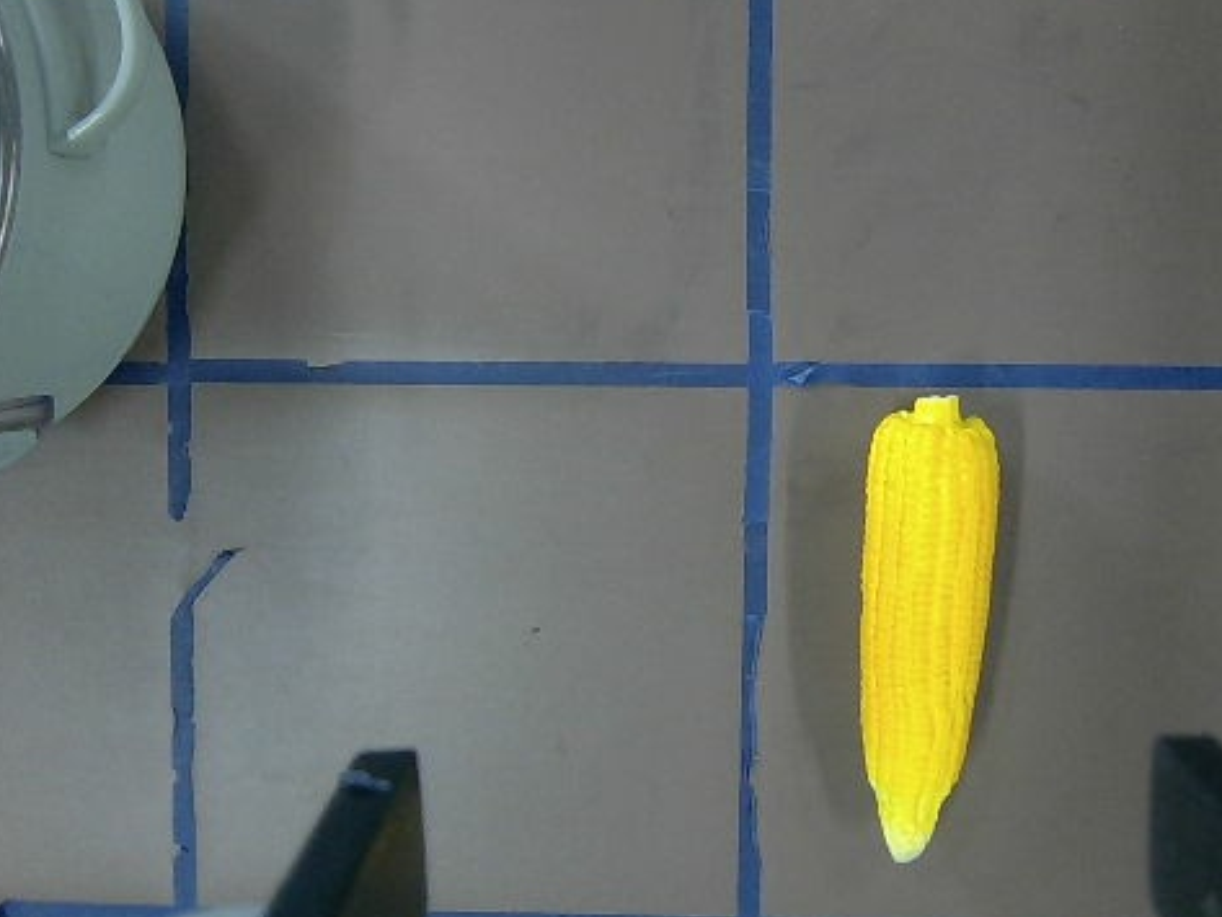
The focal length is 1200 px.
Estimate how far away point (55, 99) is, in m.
0.376
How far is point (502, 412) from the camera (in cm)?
50.3
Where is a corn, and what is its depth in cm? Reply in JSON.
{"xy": [931, 623], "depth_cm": 45.9}
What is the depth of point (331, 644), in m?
0.510
